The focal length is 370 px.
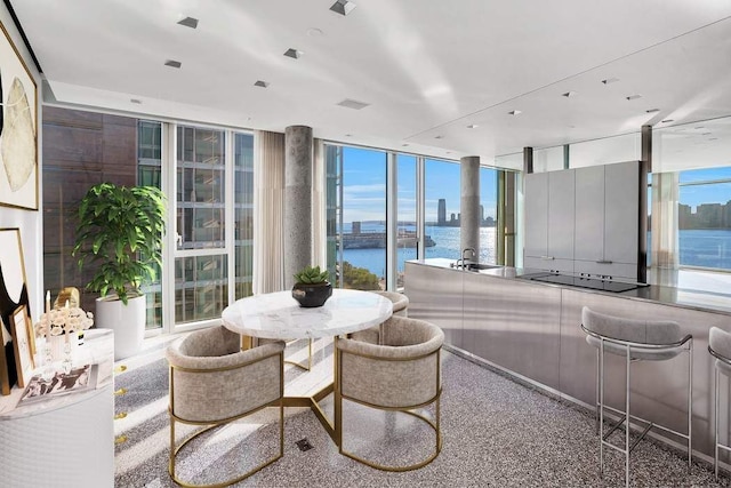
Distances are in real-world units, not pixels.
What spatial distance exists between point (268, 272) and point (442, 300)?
2473 mm

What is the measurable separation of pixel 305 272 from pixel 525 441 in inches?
76.7

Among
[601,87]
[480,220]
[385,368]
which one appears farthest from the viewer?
[480,220]

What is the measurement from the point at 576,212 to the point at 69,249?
249 inches

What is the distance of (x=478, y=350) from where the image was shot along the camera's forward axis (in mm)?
3820

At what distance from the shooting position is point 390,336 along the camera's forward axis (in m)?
2.96

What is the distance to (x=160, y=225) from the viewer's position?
4.23 metres

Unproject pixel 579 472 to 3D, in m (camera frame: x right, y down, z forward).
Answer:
(1.27, 1.35, 2.17)

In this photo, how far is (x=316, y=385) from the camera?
3.39 m

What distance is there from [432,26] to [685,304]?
241 centimetres

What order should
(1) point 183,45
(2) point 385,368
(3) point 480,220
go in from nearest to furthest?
1. (2) point 385,368
2. (1) point 183,45
3. (3) point 480,220

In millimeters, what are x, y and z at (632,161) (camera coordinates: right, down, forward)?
(3226, -995, 4434)

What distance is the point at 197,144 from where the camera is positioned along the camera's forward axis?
4.98 m

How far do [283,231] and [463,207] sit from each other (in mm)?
3602

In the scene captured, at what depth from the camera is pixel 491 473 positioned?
2164 millimetres

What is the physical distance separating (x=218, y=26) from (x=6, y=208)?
168 centimetres

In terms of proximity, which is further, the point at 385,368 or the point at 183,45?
the point at 183,45

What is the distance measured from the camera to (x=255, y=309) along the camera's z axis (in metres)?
2.73

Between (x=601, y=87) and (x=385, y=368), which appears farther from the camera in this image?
(x=601, y=87)

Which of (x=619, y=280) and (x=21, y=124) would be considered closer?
(x=21, y=124)

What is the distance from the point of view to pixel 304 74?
3189 mm

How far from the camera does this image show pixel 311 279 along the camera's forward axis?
9.34 ft

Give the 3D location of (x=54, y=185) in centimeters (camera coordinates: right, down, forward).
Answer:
(-345, -65, 406)
